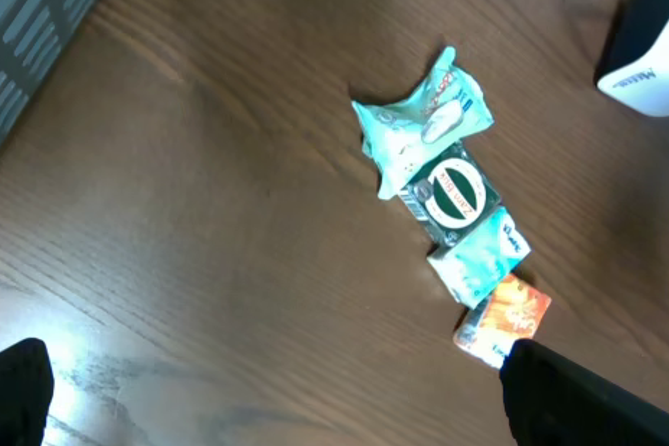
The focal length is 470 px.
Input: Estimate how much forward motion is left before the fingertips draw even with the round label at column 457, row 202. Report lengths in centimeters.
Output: 26.7 cm
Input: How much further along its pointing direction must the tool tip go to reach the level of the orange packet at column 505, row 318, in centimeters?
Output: 23.1 cm
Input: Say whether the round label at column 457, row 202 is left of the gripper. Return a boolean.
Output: False
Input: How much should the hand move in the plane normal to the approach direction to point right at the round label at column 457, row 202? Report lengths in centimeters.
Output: Right by 14.8 cm / down by 9.4 cm
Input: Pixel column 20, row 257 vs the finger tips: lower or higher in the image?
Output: Higher
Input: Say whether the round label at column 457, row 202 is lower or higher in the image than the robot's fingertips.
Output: Higher
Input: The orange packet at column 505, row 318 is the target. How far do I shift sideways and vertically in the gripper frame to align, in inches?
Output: Right by 7.5 in / down by 7.2 in
